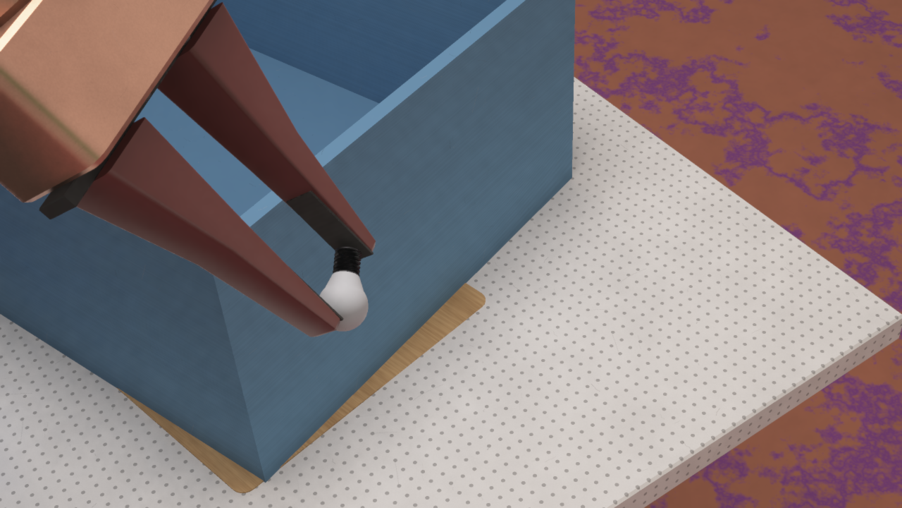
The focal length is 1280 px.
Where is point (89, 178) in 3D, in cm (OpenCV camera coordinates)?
(-12.9, -2.7, 45.6)

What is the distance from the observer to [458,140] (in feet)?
3.097

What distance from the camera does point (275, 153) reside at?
0.528 metres

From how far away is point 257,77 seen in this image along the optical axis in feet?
1.716

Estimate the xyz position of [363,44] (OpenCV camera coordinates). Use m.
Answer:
(-0.081, -0.193, 1.184)

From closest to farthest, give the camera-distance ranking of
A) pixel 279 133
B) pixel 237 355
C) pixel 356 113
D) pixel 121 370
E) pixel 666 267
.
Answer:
1. pixel 279 133
2. pixel 237 355
3. pixel 121 370
4. pixel 666 267
5. pixel 356 113

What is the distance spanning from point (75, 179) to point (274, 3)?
2.651ft

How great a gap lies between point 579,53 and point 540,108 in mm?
1755

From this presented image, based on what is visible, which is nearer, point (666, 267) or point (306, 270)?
point (306, 270)

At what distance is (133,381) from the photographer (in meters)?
0.952

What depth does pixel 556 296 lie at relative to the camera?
3.375ft

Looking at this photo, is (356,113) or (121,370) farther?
(356,113)

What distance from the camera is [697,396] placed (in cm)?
94.7

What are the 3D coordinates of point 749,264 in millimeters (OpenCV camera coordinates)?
(244, 8, 1044)

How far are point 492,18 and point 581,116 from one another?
0.941ft

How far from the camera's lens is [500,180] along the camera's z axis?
1.024m

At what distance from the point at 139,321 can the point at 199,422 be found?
92mm

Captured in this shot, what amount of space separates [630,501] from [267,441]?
0.256 meters

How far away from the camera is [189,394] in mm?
900

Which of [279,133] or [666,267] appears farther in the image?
[666,267]

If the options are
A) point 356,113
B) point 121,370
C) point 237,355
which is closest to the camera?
point 237,355

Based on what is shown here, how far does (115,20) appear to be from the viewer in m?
0.460

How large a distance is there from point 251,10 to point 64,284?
43.5 centimetres
